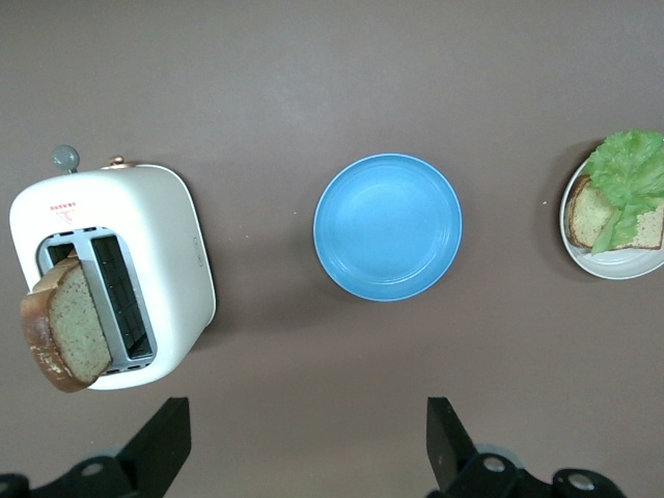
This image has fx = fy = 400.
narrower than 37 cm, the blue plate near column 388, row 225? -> Yes
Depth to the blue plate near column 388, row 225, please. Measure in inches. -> Close to 21.6 in.
